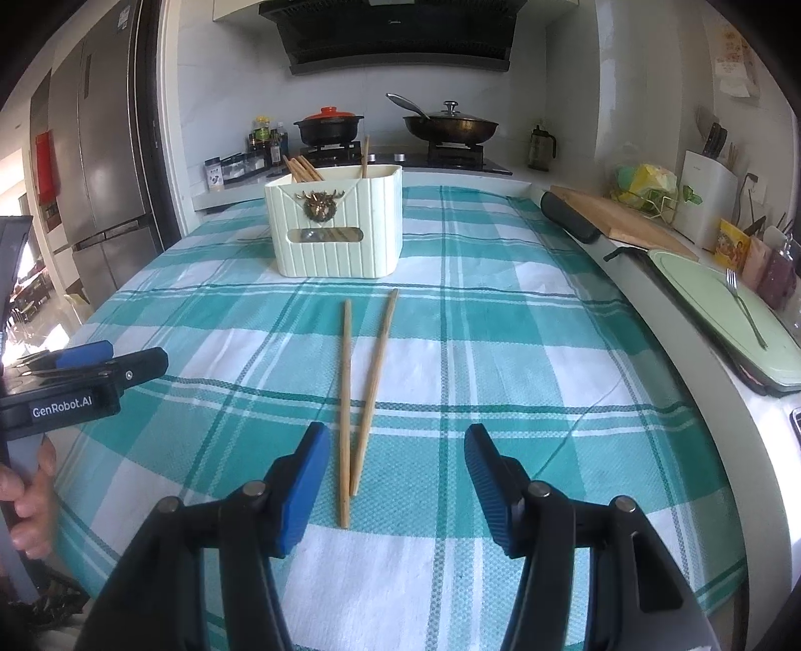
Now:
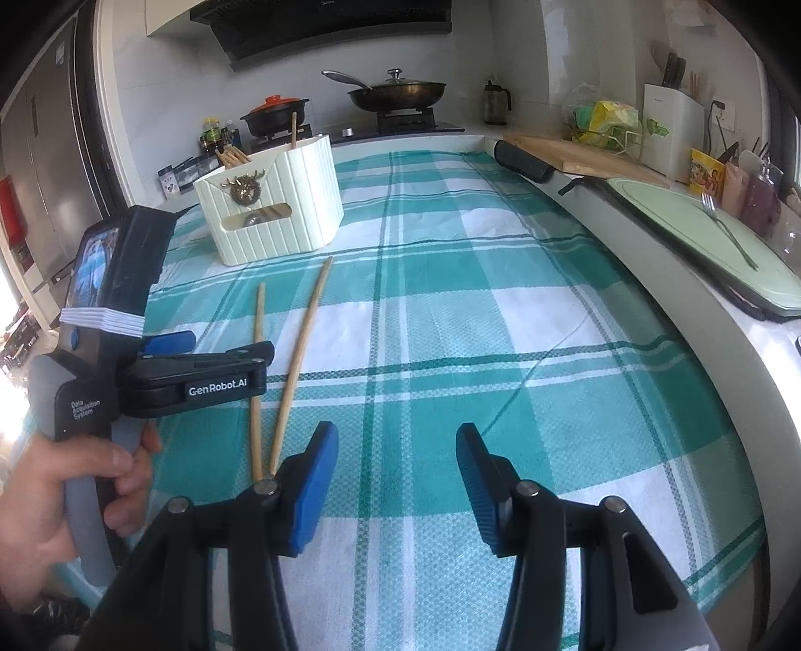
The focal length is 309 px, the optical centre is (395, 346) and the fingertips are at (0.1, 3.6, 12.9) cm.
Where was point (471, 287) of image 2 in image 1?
[527, 341]
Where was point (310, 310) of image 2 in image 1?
[380, 340]
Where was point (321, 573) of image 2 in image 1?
[401, 585]
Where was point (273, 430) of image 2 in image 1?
[353, 453]
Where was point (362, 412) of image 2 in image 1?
[438, 446]
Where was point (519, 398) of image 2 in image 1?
[567, 446]
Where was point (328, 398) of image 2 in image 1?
[404, 429]
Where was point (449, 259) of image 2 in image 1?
[506, 310]
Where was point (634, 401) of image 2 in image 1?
[652, 456]
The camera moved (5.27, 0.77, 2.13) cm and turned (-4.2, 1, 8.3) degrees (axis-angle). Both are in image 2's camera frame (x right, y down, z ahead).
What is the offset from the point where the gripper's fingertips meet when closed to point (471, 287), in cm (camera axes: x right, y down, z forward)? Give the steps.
Match in image 1: (527, 341)
Lens distortion: too large to triangulate
Depth ≈ 25.5 cm
Right of the camera ≈ 6.5 cm
Down from the camera ≈ -5.0 cm
Offset = (right, down, depth) - fingertips = (6.5, -5.0, 25.5) - (0.1, 3.6, 12.9) = (6.4, -8.6, 12.6) cm
Would closing now pinch that exact spot? no
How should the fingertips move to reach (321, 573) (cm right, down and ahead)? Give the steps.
Match in image 1: (401, 585)
Lens distortion: too large to triangulate
Depth ≈ 11.3 cm
Right of the camera ≈ -3.5 cm
Down from the camera ≈ 10.6 cm
Offset = (right, down, depth) - fingertips = (-3.5, 10.6, 11.3) - (0.1, 3.6, 12.9) = (-3.6, 7.0, -1.6) cm
Would closing now pinch that exact spot? no
